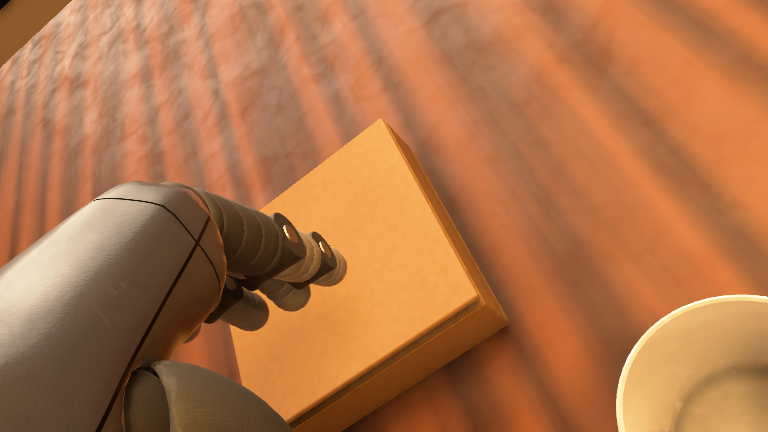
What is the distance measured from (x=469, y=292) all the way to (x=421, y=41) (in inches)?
9.16

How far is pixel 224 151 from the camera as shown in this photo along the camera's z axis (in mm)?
531

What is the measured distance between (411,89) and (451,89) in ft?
0.110

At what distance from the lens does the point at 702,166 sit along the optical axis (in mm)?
310

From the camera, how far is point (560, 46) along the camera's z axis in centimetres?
39.1

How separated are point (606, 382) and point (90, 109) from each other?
63.1cm

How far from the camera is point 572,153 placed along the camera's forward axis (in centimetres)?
35.2

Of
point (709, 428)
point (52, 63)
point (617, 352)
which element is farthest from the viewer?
point (52, 63)

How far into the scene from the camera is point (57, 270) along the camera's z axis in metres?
0.098

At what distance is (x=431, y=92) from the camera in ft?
1.419

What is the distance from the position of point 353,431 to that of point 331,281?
0.162 metres

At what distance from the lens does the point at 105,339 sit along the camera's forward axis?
0.090 meters

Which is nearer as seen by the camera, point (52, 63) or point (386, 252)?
point (386, 252)

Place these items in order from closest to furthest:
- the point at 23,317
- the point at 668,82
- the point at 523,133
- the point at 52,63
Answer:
the point at 23,317
the point at 668,82
the point at 523,133
the point at 52,63

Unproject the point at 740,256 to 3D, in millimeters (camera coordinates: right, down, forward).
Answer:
(160, 18, 282)

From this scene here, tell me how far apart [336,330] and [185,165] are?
28.9 centimetres

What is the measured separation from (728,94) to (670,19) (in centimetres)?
6.4

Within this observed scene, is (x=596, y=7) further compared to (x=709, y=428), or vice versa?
(x=596, y=7)

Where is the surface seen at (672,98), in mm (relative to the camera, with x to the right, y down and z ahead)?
(153, -62, 335)

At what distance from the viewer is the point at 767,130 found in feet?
0.988

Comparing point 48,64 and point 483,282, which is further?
point 48,64

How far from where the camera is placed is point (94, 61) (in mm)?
760

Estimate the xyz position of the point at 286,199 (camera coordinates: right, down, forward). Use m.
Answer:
(-0.061, -0.010, 0.396)
